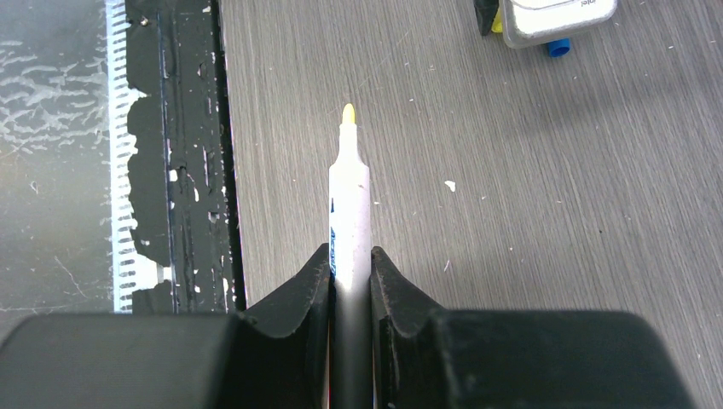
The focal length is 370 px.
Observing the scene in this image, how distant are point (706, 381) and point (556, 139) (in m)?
0.19

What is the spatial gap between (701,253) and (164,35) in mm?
512

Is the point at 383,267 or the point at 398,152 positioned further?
the point at 398,152

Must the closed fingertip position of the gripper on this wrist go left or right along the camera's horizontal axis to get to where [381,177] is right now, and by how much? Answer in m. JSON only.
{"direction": "right", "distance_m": 0.024}

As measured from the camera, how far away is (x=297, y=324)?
0.07 meters

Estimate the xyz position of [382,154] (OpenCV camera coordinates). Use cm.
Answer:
(2.2, -4.7, 31.8)

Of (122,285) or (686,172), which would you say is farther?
(122,285)

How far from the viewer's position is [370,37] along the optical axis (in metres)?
0.34

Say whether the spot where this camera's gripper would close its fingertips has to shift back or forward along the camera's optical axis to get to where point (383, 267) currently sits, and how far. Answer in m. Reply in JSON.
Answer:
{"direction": "back", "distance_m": 0.034}

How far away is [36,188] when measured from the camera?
39.0cm

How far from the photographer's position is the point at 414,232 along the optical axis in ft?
0.99

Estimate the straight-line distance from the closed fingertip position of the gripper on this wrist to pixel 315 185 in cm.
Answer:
18.5

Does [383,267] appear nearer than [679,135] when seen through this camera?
Yes

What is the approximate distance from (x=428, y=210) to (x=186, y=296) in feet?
0.76

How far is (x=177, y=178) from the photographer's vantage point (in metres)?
0.36

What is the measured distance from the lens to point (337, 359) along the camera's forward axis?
10.1 cm

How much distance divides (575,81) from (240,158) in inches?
11.62

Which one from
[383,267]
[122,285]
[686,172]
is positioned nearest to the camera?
[383,267]

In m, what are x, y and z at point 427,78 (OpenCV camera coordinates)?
(0.061, -0.113, 0.320)

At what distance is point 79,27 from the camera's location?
16.26 inches

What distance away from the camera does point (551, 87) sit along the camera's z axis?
29.6cm

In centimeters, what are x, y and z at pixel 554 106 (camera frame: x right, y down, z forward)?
(15.8, -8.3, 29.4)

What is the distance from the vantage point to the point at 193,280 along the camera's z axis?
33.7cm

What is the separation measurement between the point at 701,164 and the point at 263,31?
1.264 ft

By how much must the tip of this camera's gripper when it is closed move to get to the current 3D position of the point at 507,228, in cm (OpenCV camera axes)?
(12.1, -0.3, 13.8)

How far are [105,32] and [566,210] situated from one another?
49.6cm

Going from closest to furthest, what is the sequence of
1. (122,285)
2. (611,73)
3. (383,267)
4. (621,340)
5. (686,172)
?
(621,340) → (383,267) → (686,172) → (611,73) → (122,285)
